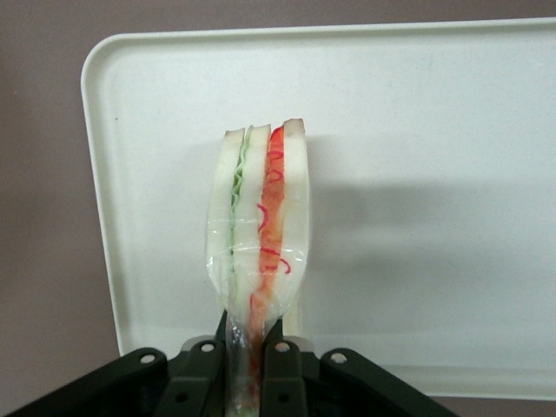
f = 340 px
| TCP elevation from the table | 97 millimetres. |
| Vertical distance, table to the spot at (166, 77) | 0 millimetres. |
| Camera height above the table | 242 millimetres. |
